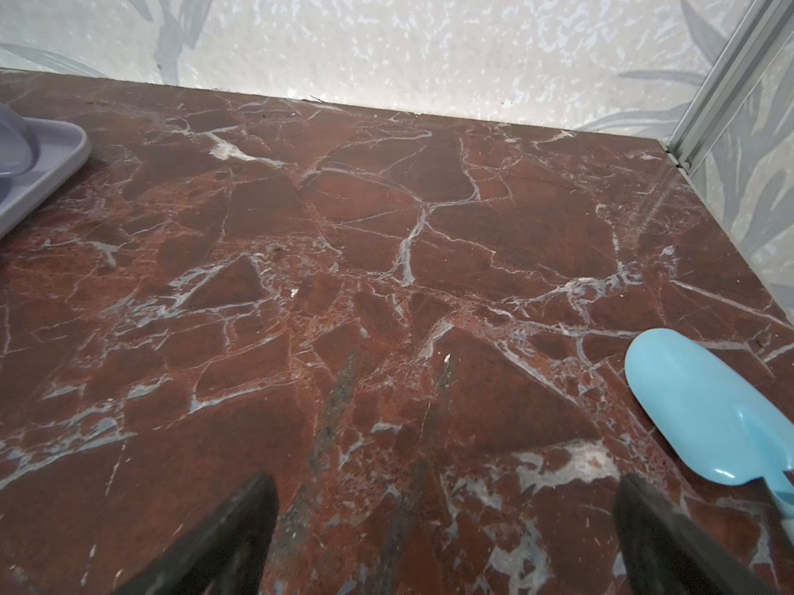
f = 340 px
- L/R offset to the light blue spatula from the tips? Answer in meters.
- 0.145 m to the right
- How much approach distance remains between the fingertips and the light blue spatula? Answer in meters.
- 0.057 m
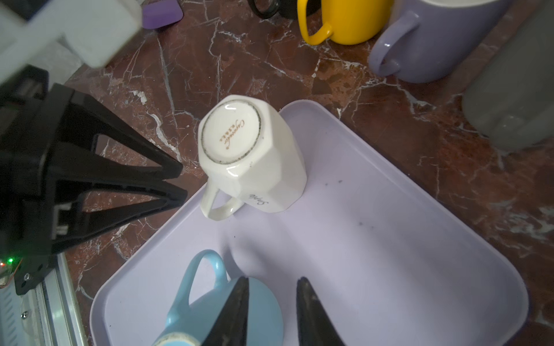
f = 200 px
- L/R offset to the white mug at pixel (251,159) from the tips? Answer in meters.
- 0.011 m to the left
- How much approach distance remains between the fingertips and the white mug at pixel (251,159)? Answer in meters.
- 0.057 m
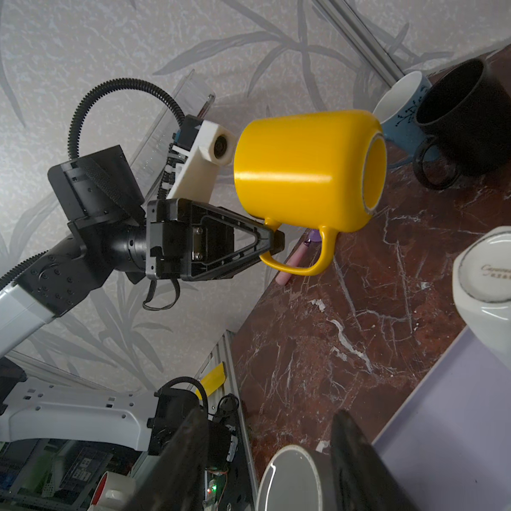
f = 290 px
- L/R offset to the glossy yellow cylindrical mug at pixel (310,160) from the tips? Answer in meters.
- 0.033 m to the right
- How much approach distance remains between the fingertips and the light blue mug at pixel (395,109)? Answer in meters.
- 0.386 m
